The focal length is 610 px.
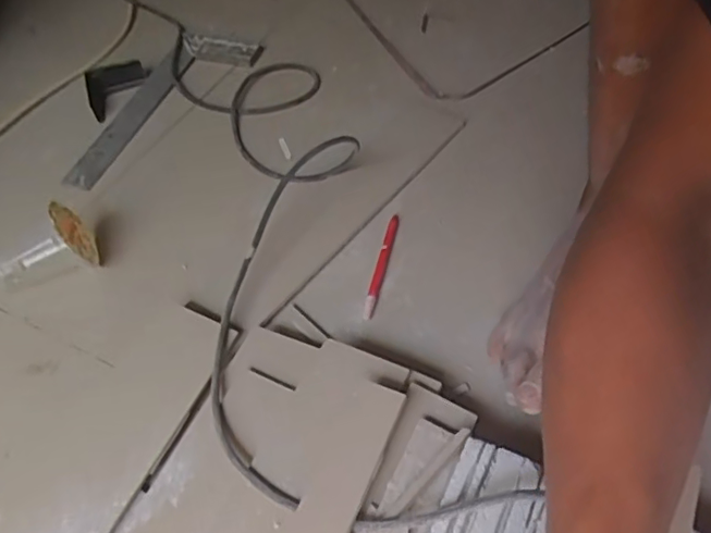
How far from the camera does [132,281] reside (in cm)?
62.3

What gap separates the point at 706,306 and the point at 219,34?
0.74 m

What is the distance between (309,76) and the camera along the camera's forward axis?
0.79 metres

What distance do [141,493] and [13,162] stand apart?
47.8cm

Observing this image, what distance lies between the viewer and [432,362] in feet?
1.79

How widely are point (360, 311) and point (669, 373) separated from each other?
0.33 metres

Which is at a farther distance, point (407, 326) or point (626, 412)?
point (407, 326)

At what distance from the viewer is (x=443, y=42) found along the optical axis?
2.845 ft

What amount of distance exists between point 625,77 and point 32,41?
2.787 ft

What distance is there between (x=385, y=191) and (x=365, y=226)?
5.2cm

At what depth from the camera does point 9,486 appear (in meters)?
0.50

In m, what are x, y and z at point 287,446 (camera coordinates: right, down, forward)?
(-0.050, 0.136, 0.462)

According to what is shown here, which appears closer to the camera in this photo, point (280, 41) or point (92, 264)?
point (92, 264)

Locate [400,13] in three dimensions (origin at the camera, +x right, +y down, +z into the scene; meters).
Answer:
(0.066, -0.372, 0.896)

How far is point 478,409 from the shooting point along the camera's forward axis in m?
0.50

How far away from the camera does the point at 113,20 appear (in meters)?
0.92

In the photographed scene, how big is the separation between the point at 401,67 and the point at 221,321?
1.436ft

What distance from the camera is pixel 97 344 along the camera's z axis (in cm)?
57.9

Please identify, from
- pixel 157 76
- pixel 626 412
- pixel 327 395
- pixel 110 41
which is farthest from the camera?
pixel 110 41

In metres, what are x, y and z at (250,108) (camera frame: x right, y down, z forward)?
(-0.129, -0.196, 0.764)

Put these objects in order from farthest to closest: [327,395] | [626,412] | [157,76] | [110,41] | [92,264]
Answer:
[110,41], [157,76], [92,264], [327,395], [626,412]

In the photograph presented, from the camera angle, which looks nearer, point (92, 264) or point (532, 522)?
point (532, 522)

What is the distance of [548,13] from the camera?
91.4cm
